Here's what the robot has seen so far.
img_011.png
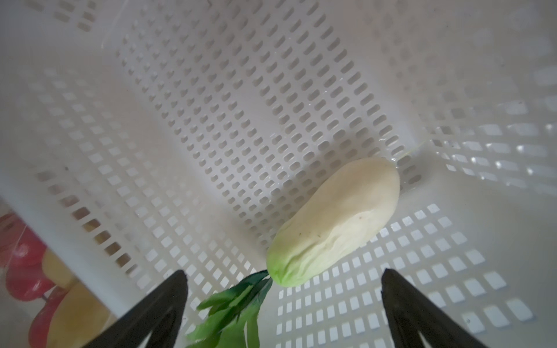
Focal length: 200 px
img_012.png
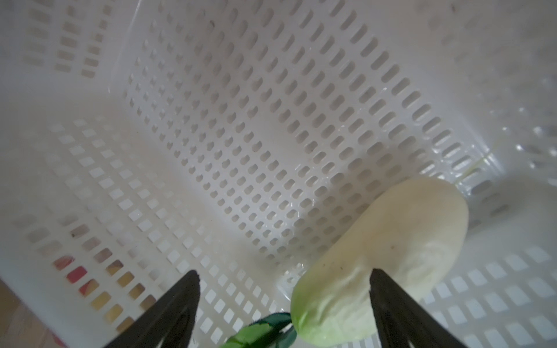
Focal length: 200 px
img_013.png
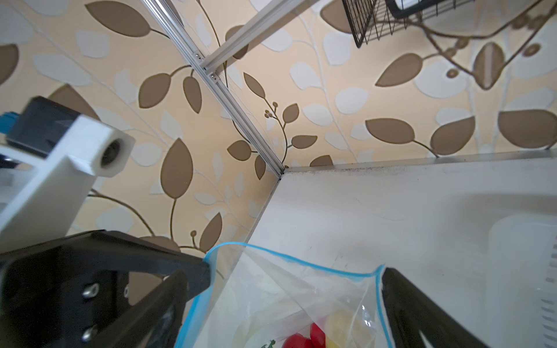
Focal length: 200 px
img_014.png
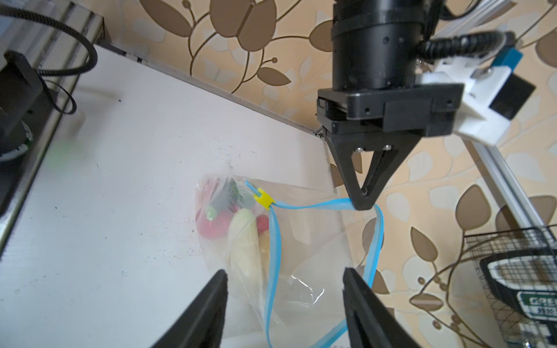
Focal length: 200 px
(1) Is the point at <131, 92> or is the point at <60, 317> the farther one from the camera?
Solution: The point at <131, 92>, by depth.
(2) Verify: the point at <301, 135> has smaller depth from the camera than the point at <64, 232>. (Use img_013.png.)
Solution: no
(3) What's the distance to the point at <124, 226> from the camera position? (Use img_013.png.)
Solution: Estimated at 17.5 in.
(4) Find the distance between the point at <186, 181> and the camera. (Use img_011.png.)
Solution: It's roughly 8.0 in from the lens.
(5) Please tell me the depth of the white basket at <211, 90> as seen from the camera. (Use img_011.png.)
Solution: Its depth is about 7.1 in.
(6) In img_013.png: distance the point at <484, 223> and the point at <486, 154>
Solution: About 6.7 in.
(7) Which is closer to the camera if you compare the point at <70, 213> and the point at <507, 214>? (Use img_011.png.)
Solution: the point at <507, 214>
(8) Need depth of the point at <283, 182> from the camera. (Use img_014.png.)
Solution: The point at <283, 182> sits about 22.9 in away.
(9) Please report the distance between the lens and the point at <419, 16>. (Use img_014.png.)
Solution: It's roughly 4.6 in from the lens.
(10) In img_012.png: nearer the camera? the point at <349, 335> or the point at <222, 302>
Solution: The point at <349, 335>.
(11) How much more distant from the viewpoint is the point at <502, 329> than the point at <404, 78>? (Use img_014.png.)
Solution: That's about 6.7 in.
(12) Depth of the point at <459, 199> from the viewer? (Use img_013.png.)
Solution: Depth: 14.7 in.
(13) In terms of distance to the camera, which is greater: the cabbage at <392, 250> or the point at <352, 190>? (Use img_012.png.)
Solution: I'd go with the point at <352, 190>.
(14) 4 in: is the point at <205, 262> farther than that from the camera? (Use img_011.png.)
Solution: yes
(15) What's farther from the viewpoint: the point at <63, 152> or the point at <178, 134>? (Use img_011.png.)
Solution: Farther: the point at <178, 134>
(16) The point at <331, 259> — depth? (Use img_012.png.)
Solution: About 4.7 in from the camera.
